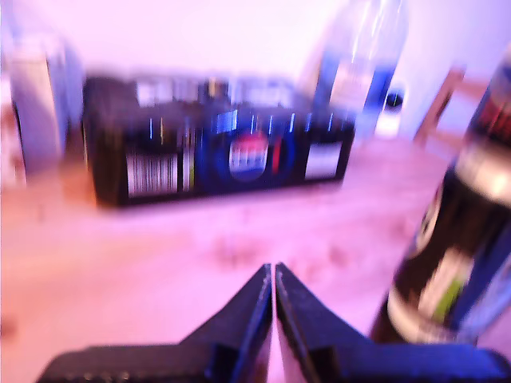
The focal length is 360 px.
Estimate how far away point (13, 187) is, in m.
0.484
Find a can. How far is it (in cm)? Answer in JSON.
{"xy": [449, 290], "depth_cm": 21.1}
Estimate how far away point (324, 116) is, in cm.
56.8
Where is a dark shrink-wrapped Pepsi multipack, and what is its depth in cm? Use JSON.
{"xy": [169, 137], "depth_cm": 44.1}
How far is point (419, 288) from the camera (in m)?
0.227
